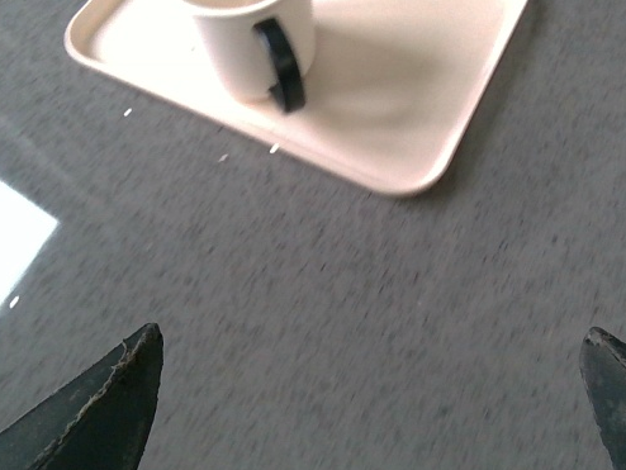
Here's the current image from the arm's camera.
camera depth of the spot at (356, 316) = 292 millimeters
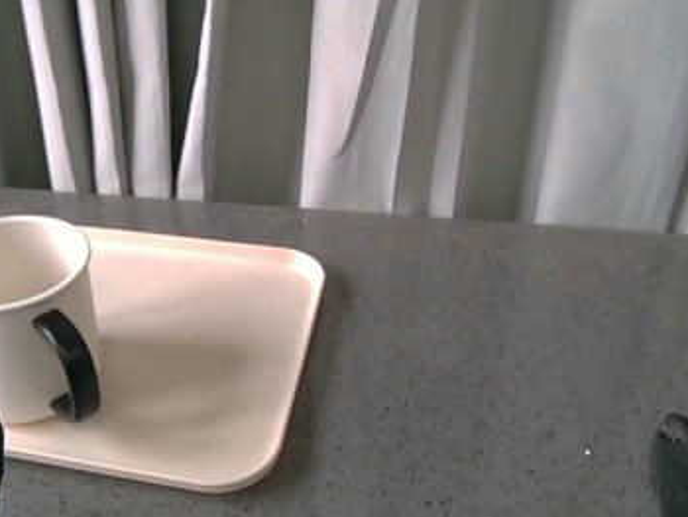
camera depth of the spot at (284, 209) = 652 millimeters
